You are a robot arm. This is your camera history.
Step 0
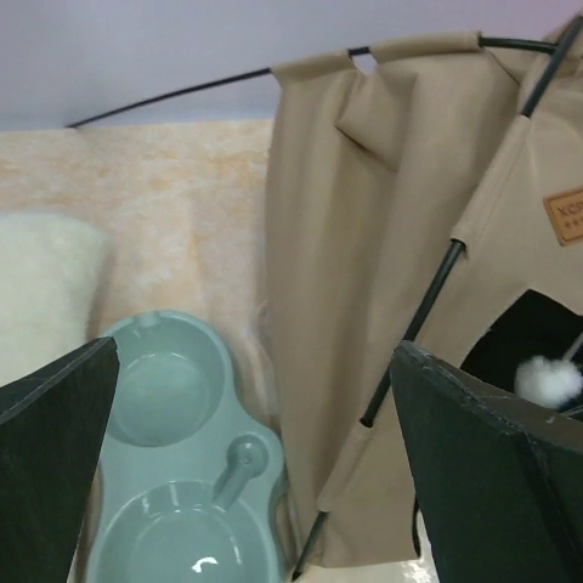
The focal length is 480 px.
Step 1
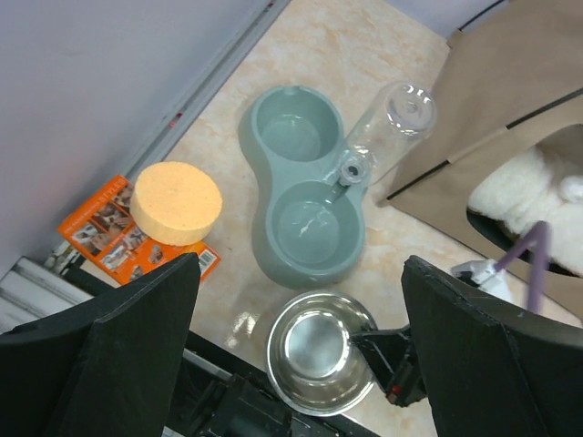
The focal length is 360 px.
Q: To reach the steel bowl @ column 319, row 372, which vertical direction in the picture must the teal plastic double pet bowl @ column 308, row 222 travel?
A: down
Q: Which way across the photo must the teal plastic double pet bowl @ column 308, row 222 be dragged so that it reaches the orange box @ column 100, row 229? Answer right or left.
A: left
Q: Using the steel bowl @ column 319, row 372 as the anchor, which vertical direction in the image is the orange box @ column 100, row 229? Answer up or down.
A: up
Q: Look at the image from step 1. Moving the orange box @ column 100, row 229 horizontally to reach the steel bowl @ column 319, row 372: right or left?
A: right
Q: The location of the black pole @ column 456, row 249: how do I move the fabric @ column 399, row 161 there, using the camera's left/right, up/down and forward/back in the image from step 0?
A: 0.3 centimetres right, 6.5 centimetres down, 7.7 centimetres back
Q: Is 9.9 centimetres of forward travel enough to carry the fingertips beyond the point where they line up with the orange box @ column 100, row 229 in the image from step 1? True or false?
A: false
